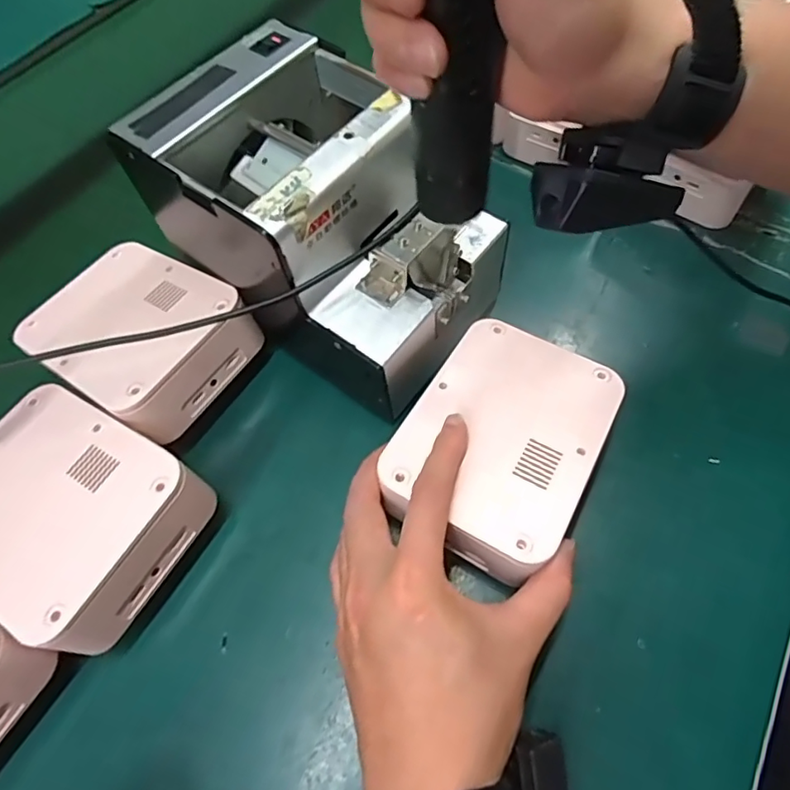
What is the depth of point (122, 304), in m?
0.34
